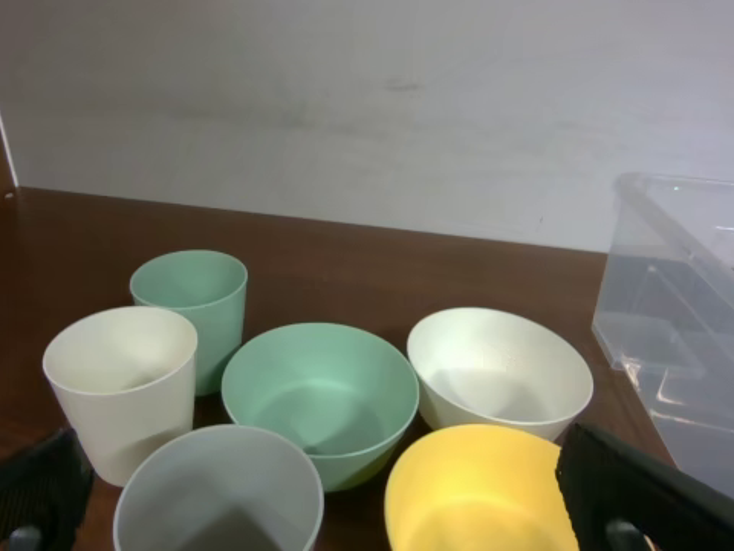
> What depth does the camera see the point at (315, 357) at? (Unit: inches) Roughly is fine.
14
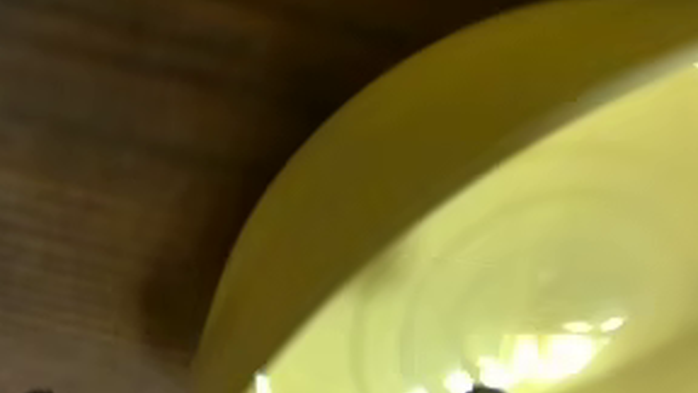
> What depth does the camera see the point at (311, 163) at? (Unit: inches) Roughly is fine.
4
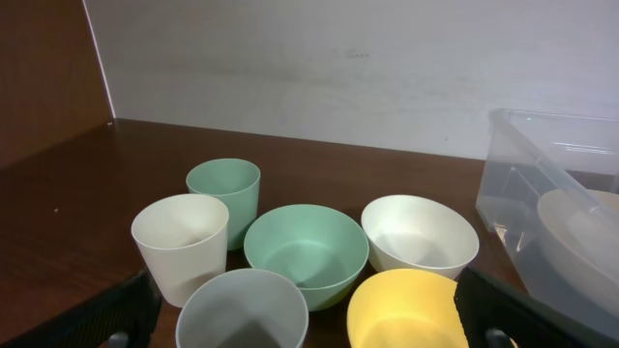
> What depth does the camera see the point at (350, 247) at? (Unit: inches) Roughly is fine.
13
